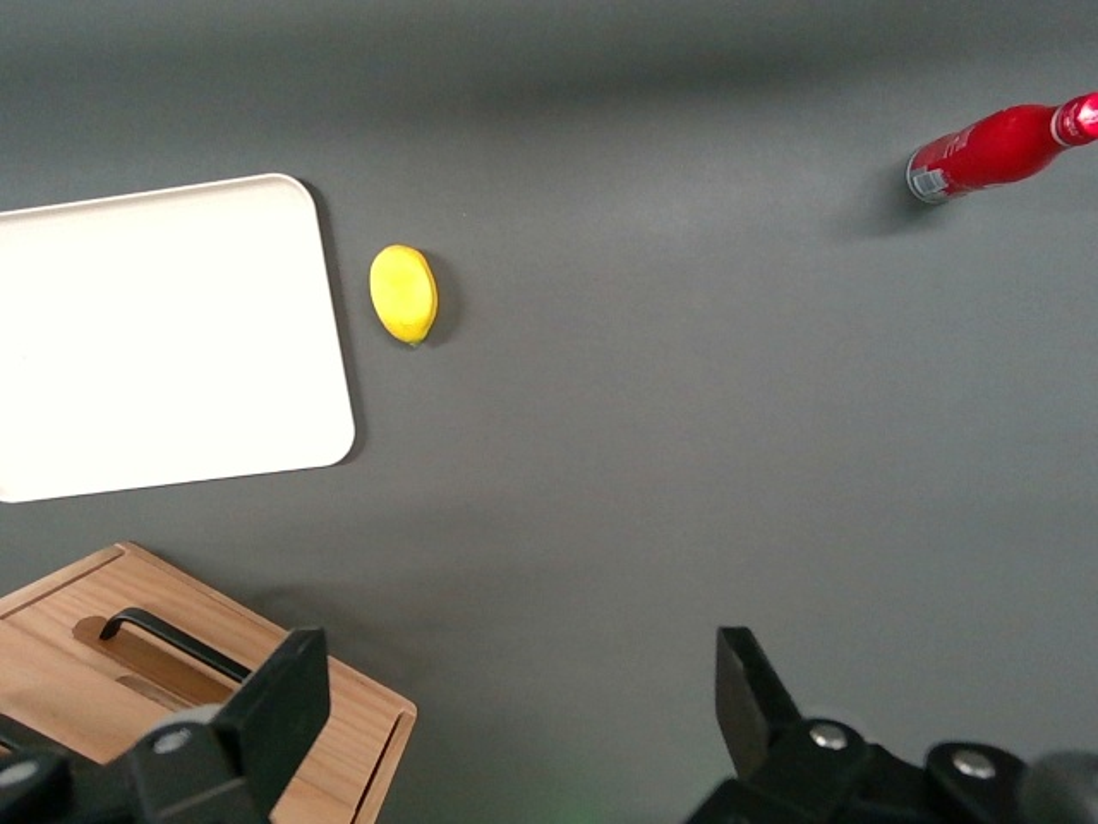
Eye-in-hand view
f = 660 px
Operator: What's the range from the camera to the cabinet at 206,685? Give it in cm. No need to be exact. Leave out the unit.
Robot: 55
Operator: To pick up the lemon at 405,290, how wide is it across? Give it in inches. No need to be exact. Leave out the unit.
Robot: 2
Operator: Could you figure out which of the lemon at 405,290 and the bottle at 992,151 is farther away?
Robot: lemon
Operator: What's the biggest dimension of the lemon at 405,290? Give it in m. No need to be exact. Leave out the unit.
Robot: 0.09
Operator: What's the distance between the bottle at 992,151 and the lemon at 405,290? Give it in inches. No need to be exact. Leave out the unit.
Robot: 18
